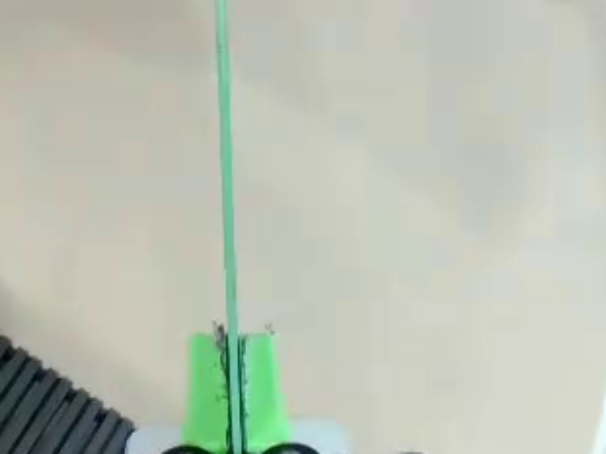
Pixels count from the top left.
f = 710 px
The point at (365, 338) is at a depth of three hundred eighty-three millimetres.
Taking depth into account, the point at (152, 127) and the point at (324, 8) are one hundred sixty-six millimetres apart.
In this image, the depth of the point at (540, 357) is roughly four hundred thirty-three millimetres.
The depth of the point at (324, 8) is four hundred sixty-eight millimetres.
